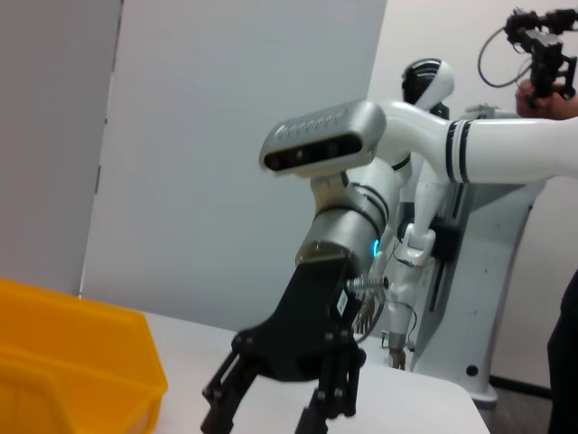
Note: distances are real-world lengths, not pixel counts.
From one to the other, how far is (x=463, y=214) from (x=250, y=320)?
1212 millimetres

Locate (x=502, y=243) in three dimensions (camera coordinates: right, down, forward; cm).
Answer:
(75.8, 8.6, 190.9)

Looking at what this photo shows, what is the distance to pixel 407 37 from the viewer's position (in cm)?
241.4

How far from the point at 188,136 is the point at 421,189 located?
1177 mm

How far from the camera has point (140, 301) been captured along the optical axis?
0.874 metres

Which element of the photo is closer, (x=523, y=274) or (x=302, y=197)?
(x=302, y=197)

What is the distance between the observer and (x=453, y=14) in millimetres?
2413

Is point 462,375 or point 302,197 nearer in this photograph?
point 302,197

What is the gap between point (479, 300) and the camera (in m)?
1.943

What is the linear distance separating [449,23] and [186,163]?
1957mm

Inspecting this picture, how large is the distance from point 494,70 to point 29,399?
2.515m

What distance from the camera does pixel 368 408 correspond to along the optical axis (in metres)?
0.666

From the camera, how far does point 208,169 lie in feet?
2.788

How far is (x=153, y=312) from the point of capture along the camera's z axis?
2.880ft

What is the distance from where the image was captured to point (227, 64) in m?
0.826

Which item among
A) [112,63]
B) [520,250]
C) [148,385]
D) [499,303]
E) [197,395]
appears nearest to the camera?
[148,385]

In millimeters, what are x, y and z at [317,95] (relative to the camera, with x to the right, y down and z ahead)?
(54, -192, 855)

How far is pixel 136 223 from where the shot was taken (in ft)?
2.798

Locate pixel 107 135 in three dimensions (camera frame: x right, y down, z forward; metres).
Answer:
(-0.259, -0.125, 0.823)

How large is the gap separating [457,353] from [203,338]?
4.746 ft

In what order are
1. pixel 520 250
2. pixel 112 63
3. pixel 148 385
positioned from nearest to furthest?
pixel 148 385 < pixel 112 63 < pixel 520 250

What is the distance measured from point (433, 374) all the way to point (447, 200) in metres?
0.638

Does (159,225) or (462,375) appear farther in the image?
(462,375)
